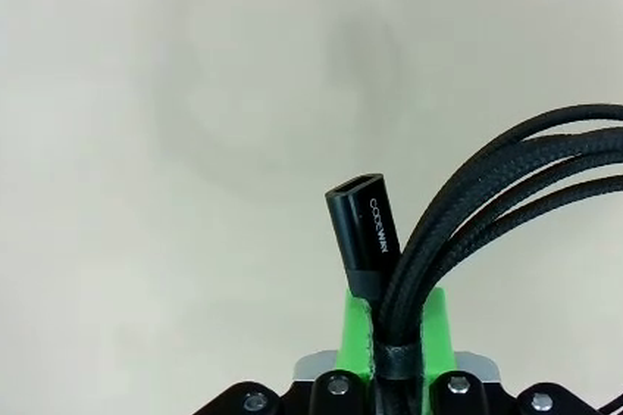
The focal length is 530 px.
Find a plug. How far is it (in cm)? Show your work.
Position in the image: (362, 233)
Opposite edges: (339, 251), (396, 236)
Apparent size = sqrt((396 - 339)^2 + (251 - 236)^2) = 59 px
Real size ≈ 1.6 cm
Distance = focal length * real size / apparent size = 530 * 1.6 / 59 = 14.4 cm
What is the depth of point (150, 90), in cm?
28.1
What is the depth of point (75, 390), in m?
0.31
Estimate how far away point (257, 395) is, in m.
0.10
